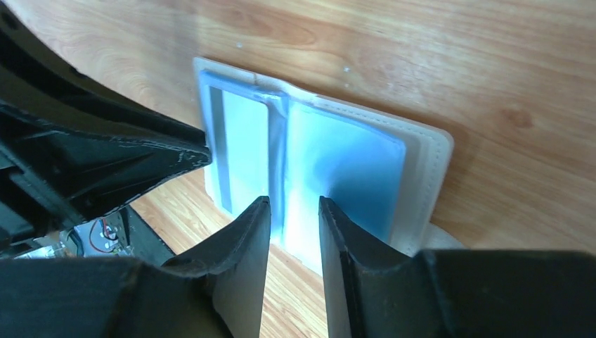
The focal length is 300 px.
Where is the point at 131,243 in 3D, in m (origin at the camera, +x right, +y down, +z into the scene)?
(-0.241, 0.113, 0.441)

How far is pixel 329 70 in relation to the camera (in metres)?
0.132

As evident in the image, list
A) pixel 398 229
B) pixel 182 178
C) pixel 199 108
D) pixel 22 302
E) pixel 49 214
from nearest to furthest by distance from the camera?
pixel 22 302 < pixel 398 229 < pixel 49 214 < pixel 199 108 < pixel 182 178

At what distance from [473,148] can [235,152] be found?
13.4cm

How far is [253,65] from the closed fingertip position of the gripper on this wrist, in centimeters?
7.6

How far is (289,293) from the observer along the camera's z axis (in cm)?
21.4

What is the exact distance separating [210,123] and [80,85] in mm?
73

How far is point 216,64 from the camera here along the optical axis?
18.0cm

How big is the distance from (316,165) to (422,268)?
118 millimetres

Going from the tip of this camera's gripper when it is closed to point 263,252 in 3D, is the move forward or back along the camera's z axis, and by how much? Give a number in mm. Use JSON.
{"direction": "back", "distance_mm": 28}

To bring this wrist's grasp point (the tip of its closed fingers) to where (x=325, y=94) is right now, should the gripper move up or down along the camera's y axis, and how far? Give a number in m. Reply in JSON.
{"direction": "up", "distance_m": 0.051}

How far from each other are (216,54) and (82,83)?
0.237ft

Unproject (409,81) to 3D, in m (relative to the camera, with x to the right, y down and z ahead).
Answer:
(0.042, -0.032, 0.111)

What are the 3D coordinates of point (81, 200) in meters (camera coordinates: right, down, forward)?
(-0.120, 0.018, 0.167)

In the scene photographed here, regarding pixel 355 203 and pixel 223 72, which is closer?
pixel 355 203

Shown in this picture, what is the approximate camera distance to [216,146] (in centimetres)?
20.4

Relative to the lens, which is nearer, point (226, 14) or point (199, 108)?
point (226, 14)

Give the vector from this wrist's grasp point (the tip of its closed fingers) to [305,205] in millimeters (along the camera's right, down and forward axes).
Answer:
(12, 3, 20)

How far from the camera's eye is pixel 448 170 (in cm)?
11.3

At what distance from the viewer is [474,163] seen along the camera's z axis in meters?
0.106

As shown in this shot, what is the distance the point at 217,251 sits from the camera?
0.263 feet

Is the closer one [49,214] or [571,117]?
[571,117]

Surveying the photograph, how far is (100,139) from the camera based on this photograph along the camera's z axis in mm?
147

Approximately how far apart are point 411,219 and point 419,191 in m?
0.014

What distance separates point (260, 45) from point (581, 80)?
12.6cm

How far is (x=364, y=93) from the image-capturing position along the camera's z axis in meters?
0.125

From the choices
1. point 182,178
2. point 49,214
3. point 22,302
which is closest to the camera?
point 22,302
